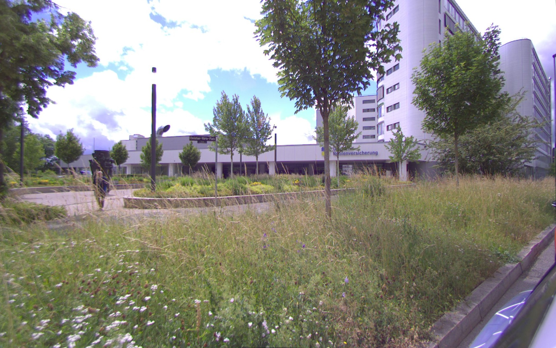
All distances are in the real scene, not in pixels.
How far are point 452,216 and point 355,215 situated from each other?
7.18 feet

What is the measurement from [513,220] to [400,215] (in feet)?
9.60

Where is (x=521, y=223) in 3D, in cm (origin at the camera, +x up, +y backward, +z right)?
(-121, -688, 591)

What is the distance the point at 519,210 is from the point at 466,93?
497cm

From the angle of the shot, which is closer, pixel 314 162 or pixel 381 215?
pixel 381 215

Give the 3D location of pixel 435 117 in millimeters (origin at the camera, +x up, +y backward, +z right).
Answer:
(2114, -11778, 6591)

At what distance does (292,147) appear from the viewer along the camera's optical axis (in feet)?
147

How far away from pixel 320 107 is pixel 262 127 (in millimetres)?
17292

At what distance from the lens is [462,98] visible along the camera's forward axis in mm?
10760

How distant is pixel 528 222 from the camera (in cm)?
697

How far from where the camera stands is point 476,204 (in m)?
7.35

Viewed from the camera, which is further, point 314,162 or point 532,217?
point 314,162

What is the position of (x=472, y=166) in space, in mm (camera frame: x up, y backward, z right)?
(297, -20017, 13808)

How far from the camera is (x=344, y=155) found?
139 feet

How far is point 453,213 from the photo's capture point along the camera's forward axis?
21.8ft

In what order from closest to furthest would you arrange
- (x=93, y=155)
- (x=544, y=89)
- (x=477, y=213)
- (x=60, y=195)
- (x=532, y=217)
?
(x=477, y=213) < (x=532, y=217) < (x=60, y=195) < (x=93, y=155) < (x=544, y=89)

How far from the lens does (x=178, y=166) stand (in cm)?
5674

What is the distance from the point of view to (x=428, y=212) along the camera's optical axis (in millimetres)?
6283

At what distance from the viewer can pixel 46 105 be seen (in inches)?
449

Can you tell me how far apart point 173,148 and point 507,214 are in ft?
167

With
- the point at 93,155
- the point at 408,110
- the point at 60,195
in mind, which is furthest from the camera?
the point at 408,110

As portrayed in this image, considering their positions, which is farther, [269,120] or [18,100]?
[269,120]

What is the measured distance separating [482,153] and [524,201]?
11456 mm
